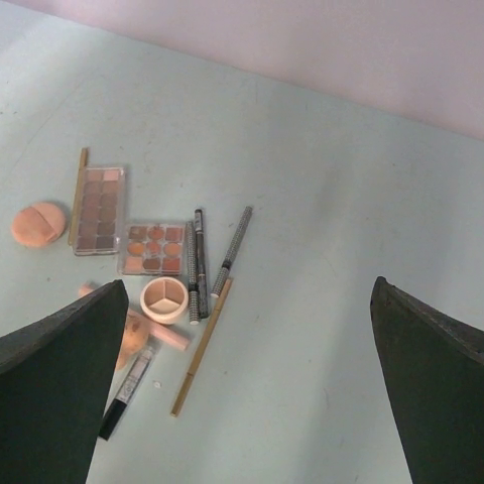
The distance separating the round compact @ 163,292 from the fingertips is 322mm.
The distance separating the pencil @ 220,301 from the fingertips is 322mm.
